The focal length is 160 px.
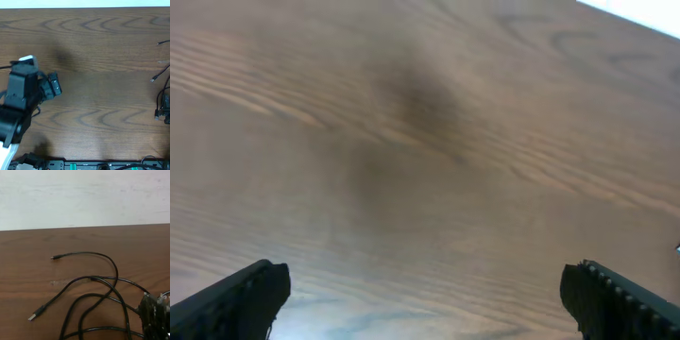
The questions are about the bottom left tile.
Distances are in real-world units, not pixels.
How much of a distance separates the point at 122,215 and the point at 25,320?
516 mm

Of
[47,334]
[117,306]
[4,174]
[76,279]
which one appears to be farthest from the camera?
[4,174]

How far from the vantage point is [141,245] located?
0.530m

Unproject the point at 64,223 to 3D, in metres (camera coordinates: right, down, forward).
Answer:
(-0.078, -0.118, 0.603)

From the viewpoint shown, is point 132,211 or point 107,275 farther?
point 132,211

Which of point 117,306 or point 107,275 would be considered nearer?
point 117,306

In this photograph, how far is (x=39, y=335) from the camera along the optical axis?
24.8 cm

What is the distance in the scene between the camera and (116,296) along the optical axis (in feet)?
1.110

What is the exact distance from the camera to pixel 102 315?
0.970ft

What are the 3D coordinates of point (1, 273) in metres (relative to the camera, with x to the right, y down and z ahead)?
(-0.201, 0.046, 0.358)

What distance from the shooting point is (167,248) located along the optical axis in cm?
52.5

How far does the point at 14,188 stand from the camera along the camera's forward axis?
0.498 metres

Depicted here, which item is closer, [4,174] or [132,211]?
[4,174]

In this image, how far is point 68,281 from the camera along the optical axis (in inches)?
14.18

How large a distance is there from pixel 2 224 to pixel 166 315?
0.595 m

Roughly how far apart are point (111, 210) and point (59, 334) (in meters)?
0.485

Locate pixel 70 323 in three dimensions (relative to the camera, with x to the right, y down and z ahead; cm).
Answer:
(-2.5, 11.7, 27.2)

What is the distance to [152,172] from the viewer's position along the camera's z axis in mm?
580

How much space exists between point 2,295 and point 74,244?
0.266 m

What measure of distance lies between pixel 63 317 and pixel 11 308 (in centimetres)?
9.8

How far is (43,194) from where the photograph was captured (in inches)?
20.94

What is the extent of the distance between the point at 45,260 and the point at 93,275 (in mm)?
134

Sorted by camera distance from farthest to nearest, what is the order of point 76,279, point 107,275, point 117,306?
point 107,275, point 76,279, point 117,306
